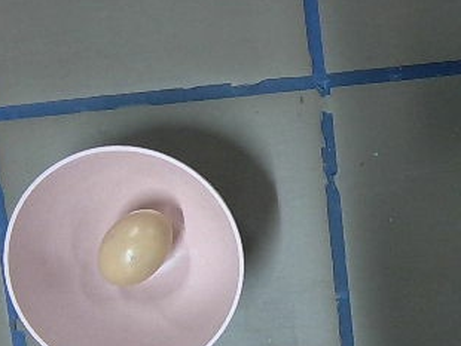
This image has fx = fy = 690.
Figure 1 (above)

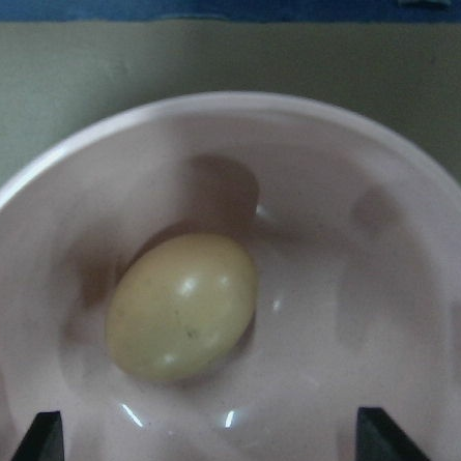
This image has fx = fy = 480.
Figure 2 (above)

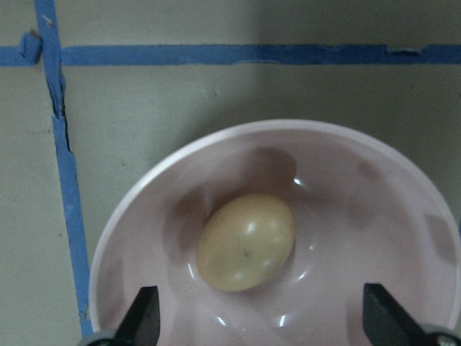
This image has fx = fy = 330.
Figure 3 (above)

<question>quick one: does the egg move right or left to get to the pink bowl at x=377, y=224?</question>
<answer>Right.</answer>
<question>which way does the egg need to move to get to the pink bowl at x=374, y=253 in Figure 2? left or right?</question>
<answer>Right.</answer>
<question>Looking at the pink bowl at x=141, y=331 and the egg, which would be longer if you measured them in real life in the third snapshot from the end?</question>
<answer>The pink bowl.</answer>
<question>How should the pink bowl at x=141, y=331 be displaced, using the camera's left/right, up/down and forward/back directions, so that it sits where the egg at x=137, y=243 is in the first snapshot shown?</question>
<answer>Left 0.1 centimetres, up 6.1 centimetres, back 0.8 centimetres.</answer>
